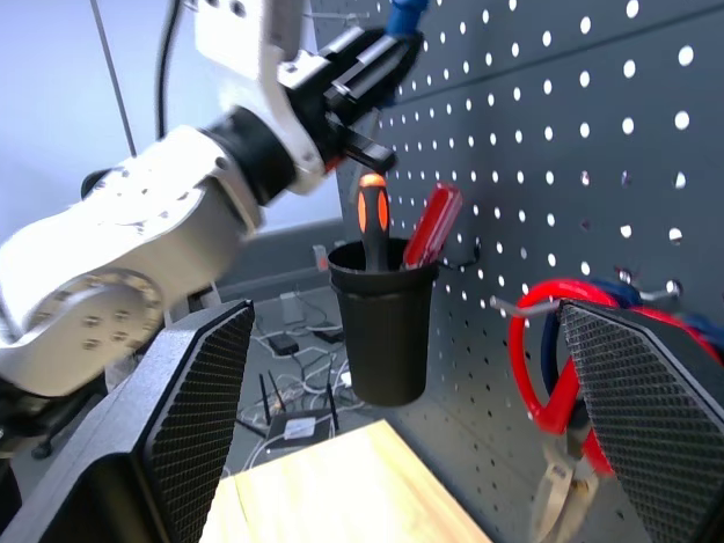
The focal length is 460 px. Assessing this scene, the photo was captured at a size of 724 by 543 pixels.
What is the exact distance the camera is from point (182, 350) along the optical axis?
0.075 meters

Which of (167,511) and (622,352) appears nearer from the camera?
(167,511)

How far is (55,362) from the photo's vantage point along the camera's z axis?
18.1 cm

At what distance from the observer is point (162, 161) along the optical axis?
0.208m

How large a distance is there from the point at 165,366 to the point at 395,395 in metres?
0.323

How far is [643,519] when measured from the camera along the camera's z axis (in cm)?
7.8

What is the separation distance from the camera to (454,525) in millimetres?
426

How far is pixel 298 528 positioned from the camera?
1.492 ft

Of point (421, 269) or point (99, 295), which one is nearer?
point (99, 295)

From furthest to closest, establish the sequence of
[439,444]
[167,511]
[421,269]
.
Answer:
1. [439,444]
2. [421,269]
3. [167,511]

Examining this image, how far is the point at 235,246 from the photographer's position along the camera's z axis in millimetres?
212

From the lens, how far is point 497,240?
0.336 meters

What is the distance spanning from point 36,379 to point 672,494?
0.686ft

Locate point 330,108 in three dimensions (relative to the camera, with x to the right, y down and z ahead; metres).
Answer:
(-0.016, -0.086, 0.240)

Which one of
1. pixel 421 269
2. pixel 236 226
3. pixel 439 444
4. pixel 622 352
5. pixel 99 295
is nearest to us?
pixel 622 352

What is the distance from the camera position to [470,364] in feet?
1.482

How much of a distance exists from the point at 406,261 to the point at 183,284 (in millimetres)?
177

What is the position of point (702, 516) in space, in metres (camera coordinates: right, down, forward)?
(0.048, 0.035, 0.064)

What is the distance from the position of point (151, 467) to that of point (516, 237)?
29.5cm

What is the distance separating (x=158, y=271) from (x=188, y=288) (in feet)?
0.048

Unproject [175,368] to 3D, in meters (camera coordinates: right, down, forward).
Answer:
(-0.029, 0.015, 0.071)

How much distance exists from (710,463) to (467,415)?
455 millimetres

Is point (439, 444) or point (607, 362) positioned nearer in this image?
point (607, 362)
